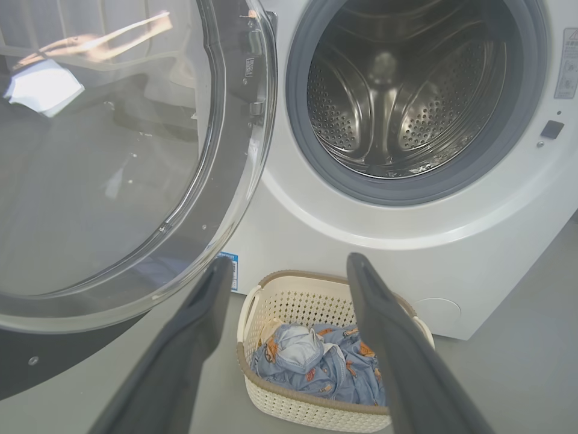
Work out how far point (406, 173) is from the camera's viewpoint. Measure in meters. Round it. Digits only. 0.46
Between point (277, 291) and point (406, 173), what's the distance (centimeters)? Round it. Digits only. 30
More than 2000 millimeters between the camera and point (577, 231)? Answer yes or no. No
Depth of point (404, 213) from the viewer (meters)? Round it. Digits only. 0.48
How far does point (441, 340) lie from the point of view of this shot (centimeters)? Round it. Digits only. 62
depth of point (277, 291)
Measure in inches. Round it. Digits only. 22
